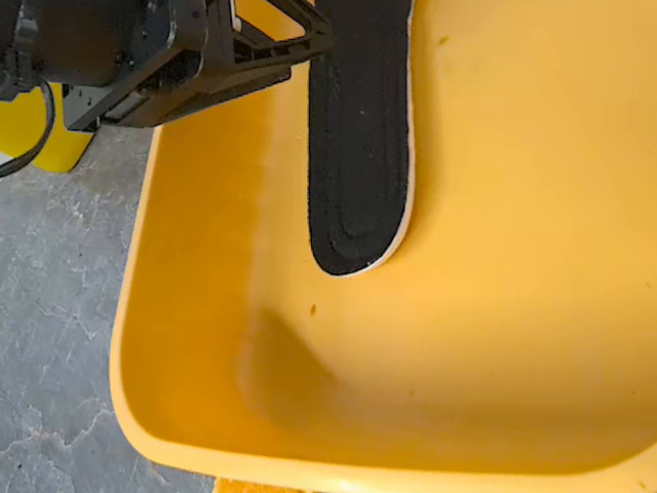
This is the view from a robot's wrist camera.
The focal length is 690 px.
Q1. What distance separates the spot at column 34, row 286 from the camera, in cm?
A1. 51.9 cm

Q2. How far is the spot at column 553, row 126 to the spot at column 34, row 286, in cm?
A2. 40.0 cm

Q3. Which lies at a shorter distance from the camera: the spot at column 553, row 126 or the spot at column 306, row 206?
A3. the spot at column 553, row 126

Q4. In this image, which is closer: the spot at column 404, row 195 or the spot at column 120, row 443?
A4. the spot at column 404, row 195

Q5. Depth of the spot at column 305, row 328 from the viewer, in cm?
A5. 33.0 cm

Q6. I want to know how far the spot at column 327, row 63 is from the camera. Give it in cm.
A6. 35.2 cm

